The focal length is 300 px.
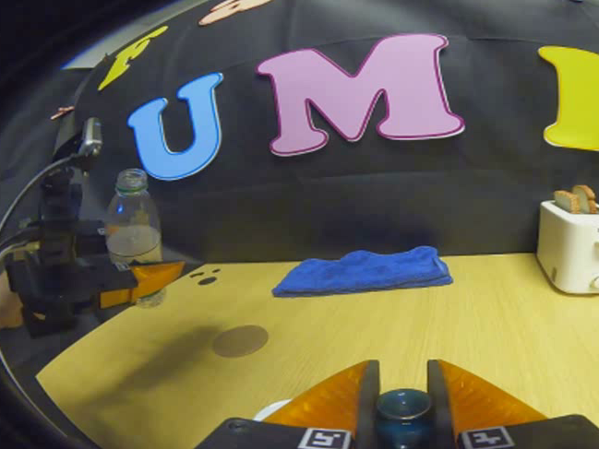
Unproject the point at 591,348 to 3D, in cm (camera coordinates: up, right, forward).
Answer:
(-17.4, 35.1, 19.8)

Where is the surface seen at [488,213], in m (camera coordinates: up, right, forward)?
(0.036, 0.386, 0.520)

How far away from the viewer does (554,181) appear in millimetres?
422

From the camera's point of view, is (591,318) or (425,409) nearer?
(425,409)

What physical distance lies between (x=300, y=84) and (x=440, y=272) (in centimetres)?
52.5

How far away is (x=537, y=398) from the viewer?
17.8 cm

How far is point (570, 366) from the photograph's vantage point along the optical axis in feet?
0.630

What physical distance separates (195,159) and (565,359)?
2.837 feet

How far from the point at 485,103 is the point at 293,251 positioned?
0.585 meters

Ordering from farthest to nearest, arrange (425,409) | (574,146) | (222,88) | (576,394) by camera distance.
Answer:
1. (222,88)
2. (574,146)
3. (576,394)
4. (425,409)

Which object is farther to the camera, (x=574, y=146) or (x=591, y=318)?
(x=574, y=146)

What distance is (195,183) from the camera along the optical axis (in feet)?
2.506

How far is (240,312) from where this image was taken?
0.593 meters

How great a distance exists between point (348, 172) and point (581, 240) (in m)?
0.464

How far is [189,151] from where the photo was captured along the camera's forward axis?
0.718 m

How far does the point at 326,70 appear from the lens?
0.535m

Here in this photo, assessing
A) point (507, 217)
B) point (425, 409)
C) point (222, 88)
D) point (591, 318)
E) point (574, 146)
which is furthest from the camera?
point (222, 88)

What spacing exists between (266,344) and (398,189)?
42.2 centimetres

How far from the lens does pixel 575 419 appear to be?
37 millimetres

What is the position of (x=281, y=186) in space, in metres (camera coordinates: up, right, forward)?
(0.098, -0.043, 0.676)

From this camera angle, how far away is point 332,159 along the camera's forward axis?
0.605m

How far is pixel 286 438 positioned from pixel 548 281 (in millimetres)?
562

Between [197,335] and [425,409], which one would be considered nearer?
[425,409]
